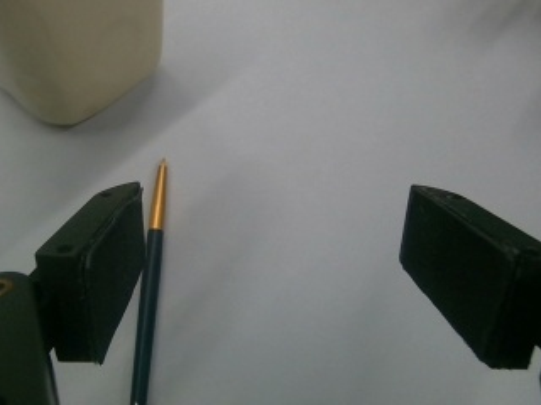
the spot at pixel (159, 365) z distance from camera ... 15 centimeters.
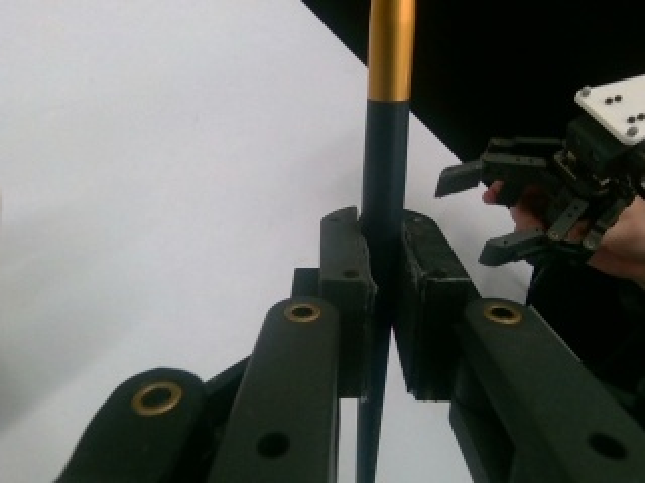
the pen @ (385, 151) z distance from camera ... 9 centimeters.
